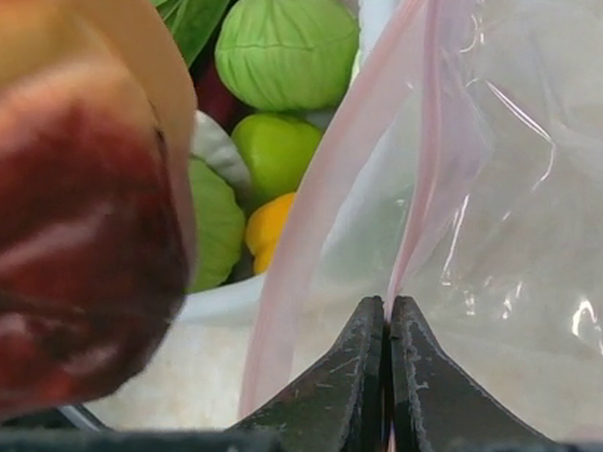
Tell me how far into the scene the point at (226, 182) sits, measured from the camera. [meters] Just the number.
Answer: 0.412
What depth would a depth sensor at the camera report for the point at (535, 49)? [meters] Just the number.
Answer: 0.362
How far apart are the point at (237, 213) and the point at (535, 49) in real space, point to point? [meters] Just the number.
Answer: 0.204
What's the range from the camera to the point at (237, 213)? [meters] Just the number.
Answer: 0.398
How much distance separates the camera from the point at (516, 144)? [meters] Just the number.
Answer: 0.349
